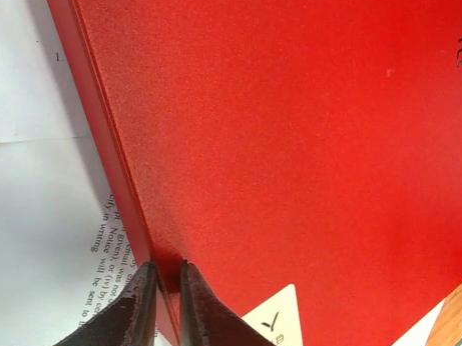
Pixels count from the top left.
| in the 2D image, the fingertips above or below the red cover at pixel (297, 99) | Below. |
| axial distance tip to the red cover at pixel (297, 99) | 5.0 centimetres. |
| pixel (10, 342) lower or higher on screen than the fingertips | Lower. |
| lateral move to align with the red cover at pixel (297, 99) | Right: 4.6 centimetres. |
